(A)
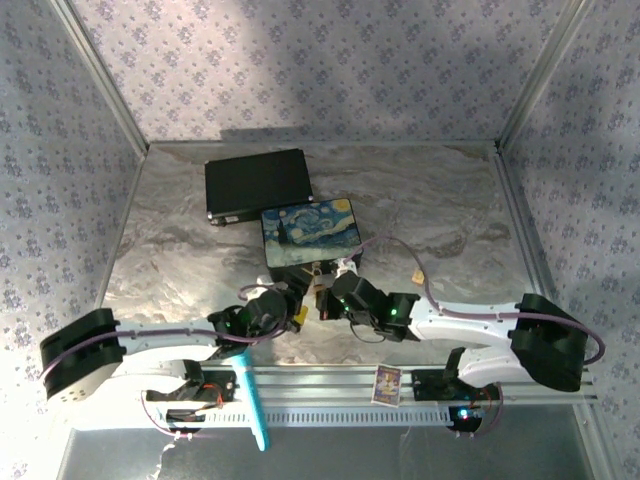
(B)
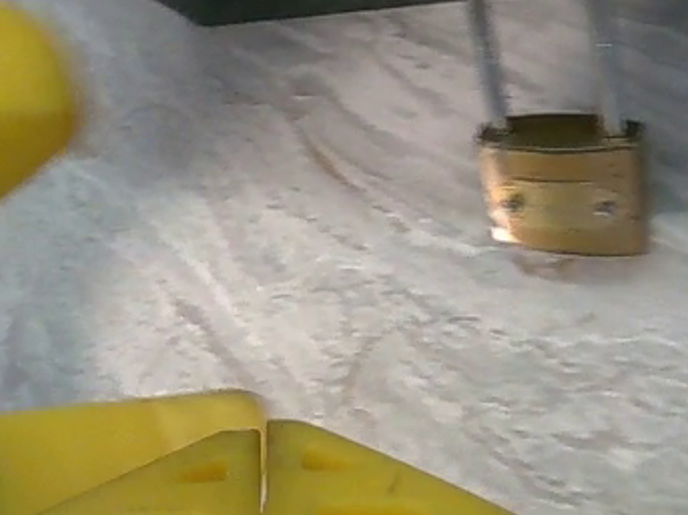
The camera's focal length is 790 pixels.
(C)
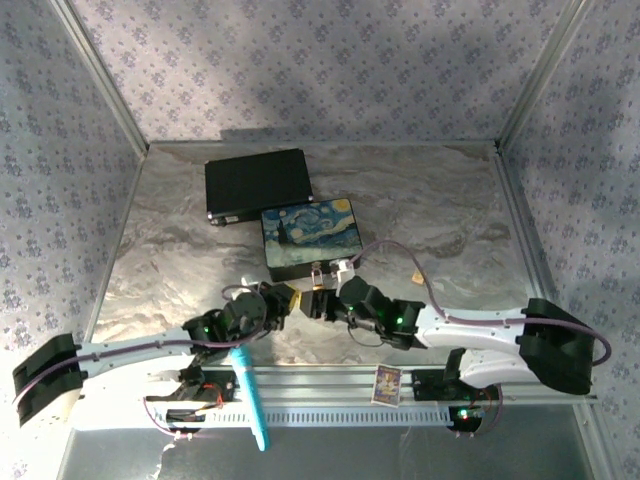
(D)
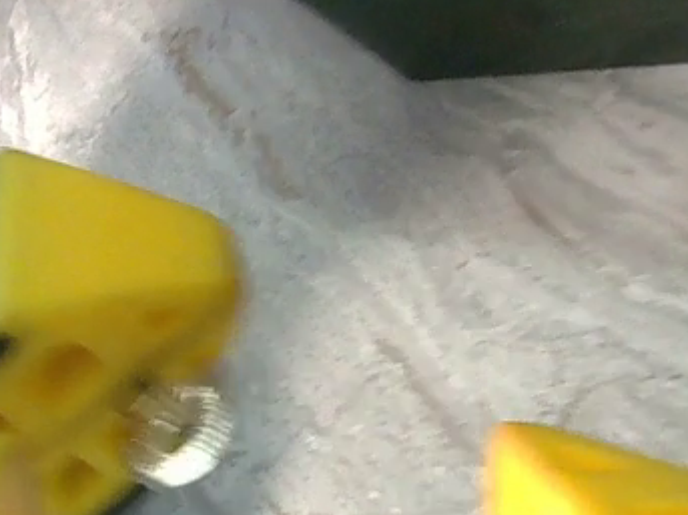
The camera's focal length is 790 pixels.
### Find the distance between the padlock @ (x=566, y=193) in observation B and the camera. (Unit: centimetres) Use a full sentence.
From the lens, the padlock @ (x=566, y=193) in observation B is about 15.3 cm away.

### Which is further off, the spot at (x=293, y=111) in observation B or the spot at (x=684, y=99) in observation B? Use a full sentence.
Of the spot at (x=293, y=111) in observation B and the spot at (x=684, y=99) in observation B, the camera is farther from the spot at (x=293, y=111) in observation B.

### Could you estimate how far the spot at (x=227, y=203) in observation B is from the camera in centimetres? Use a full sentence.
Looking through the camera, the spot at (x=227, y=203) in observation B is about 21.5 cm away.

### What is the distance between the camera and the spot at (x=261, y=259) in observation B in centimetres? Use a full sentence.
The distance between the lens and the spot at (x=261, y=259) in observation B is 20.8 cm.

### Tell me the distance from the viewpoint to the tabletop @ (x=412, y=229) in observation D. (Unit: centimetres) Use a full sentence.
The depth of the tabletop @ (x=412, y=229) in observation D is 23.7 cm.

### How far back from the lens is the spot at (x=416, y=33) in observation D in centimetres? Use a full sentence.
The camera's distance to the spot at (x=416, y=33) in observation D comes out to 21.0 cm.

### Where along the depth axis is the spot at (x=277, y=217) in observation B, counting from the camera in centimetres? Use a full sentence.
The range from the camera to the spot at (x=277, y=217) in observation B is 20.7 cm.

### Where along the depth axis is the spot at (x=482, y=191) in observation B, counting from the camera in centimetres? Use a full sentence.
The spot at (x=482, y=191) in observation B is at a depth of 18.2 cm.

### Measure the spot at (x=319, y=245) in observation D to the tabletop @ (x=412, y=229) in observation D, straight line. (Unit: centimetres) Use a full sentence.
The estimated distance from the tabletop @ (x=412, y=229) in observation D to the spot at (x=319, y=245) in observation D is 3.5 cm.

